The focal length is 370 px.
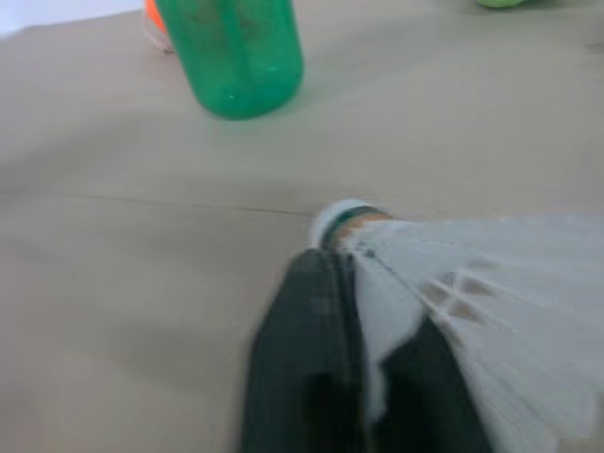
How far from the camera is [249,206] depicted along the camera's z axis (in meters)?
0.160

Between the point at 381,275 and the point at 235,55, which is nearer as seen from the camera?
the point at 381,275

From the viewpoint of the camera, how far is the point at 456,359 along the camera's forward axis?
0.062m

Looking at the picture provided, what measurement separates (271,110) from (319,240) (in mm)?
128

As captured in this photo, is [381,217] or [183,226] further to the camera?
[183,226]

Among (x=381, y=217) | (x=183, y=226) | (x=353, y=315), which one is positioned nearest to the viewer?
(x=353, y=315)

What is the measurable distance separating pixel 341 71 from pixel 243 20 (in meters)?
0.077

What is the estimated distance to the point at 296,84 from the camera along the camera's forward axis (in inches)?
8.28

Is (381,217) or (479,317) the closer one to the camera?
(479,317)

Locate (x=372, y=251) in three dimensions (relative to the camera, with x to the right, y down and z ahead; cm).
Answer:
(1.7, 0.6, 9.2)

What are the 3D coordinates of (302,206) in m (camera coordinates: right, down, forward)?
(0.000, -0.008, 0.150)

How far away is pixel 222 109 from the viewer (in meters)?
0.216

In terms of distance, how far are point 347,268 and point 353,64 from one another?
7.74 inches

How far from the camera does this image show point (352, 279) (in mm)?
75

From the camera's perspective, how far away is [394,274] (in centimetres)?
8.5

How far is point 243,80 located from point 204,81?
2.4 cm

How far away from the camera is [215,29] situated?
0.590ft

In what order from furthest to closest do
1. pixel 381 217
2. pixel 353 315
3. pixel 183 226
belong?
pixel 183 226
pixel 381 217
pixel 353 315

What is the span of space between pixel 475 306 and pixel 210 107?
18.8 cm

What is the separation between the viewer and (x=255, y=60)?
0.192 meters

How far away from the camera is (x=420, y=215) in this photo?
12.2cm

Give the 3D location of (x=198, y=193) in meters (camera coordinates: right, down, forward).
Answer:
(-0.049, -0.016, 0.176)

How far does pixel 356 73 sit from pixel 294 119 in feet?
0.179
